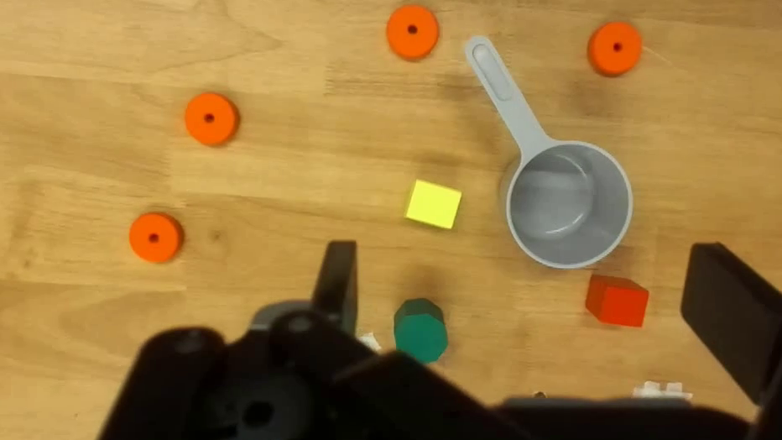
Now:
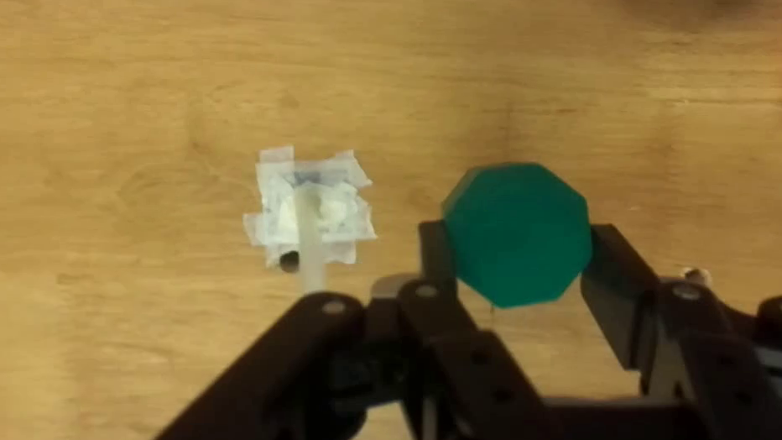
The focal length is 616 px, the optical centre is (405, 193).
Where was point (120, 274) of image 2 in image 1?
hidden
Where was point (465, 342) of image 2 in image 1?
on the gripper
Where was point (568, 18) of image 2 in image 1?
[477, 273]
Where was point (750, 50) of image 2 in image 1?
[565, 290]
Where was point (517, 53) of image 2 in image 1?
[452, 289]
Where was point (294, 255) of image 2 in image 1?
hidden
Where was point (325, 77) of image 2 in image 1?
[360, 298]
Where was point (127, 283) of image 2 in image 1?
hidden
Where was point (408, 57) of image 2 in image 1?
[400, 290]
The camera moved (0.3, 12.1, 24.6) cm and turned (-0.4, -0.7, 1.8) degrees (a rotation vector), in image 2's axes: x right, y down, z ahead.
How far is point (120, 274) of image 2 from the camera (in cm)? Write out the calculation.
Match in image 1: hidden, so can't triangulate
Depth by eye: about 23.5 cm
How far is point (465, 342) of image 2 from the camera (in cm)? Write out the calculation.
Match in image 1: it moves with the camera, so can't triangulate
Depth by eye: about 10.1 cm
